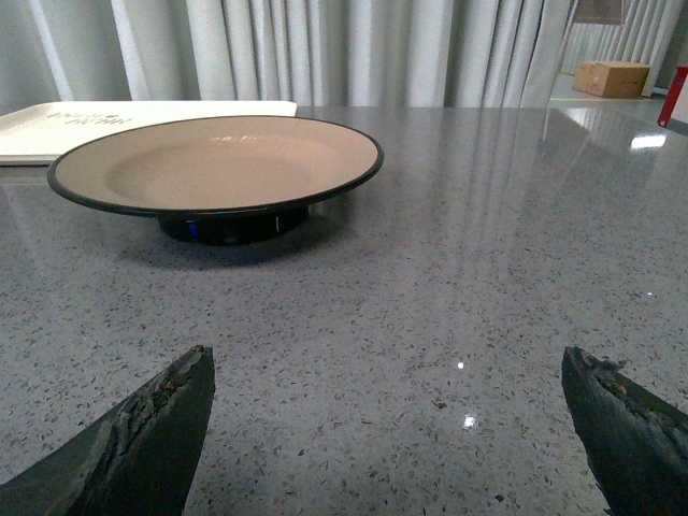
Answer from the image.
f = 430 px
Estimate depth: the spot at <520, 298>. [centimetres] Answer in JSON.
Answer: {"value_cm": 23.6}
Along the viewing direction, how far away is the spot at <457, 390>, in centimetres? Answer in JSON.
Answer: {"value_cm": 17.7}
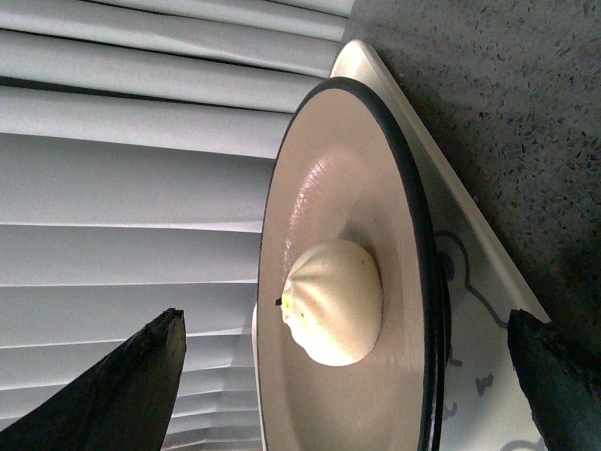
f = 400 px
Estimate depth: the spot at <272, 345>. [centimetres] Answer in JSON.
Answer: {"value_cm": 28.7}
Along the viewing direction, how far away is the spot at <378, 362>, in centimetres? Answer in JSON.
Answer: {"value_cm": 17.5}
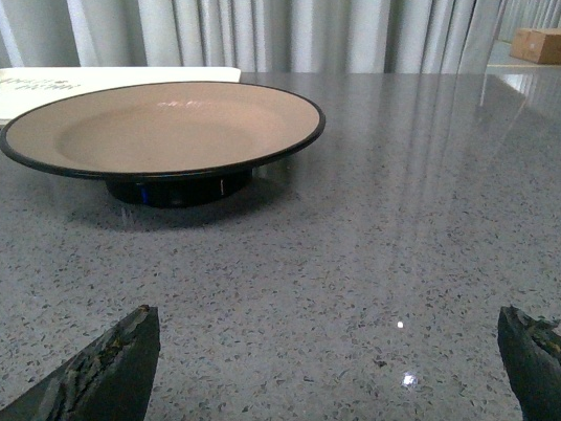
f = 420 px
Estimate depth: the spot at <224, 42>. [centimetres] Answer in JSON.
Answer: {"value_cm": 70.6}
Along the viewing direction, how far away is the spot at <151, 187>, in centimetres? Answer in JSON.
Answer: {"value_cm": 29.2}
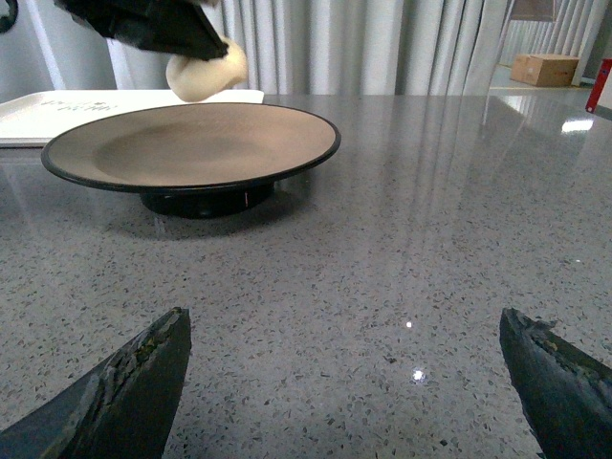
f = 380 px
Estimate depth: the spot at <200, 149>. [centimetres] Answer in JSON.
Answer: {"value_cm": 36.9}
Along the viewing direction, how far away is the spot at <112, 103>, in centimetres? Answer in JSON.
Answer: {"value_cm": 61.9}
